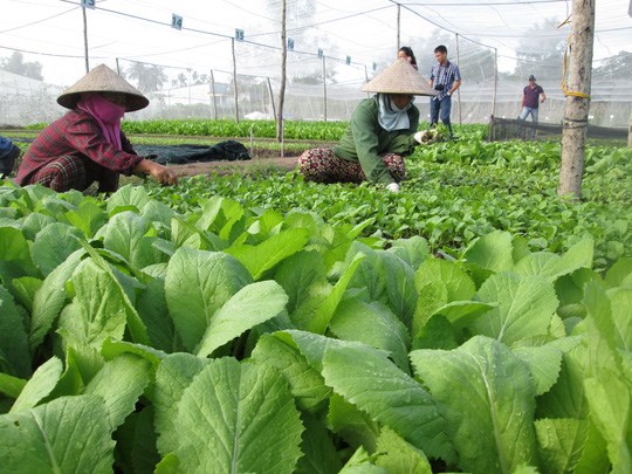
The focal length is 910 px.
The overall length of the conical straw hat @ (103, 86) works out to 0.41 meters.
The distance from the camera to the conical straw hat @ (103, 86) comes out to 4.51 meters.
The distance from the camera to the woman wearing conical hat @ (90, 139) comes out to 4.51 meters.
